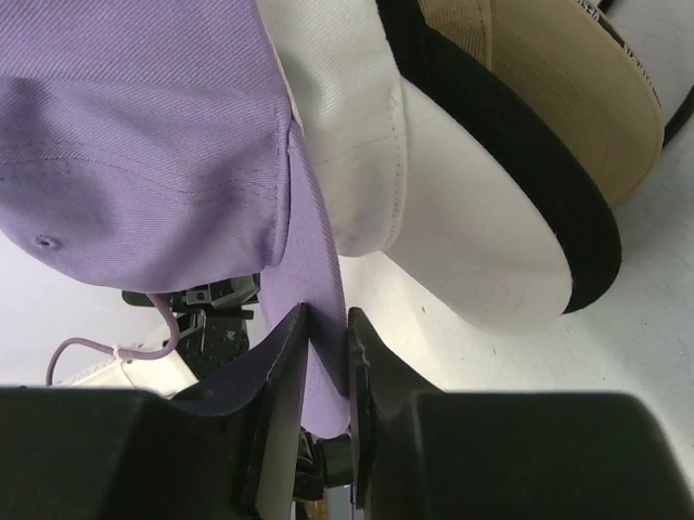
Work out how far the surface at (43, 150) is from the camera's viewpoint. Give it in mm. around 113 mm
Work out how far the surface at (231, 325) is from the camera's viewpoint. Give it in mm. around 420 mm
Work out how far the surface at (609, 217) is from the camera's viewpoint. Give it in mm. around 135 mm
